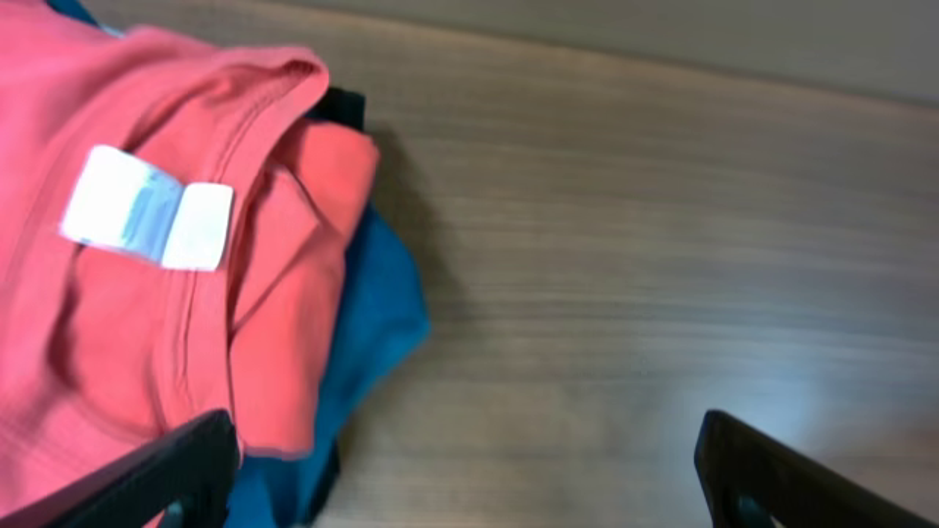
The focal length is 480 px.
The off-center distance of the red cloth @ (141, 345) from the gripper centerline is 12.7 centimeters to the left.
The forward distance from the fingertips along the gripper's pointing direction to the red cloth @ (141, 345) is 8.0 centimeters.
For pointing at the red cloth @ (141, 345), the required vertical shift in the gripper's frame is down.
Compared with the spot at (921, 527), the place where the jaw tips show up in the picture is higher.
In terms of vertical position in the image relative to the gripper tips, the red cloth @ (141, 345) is further up.
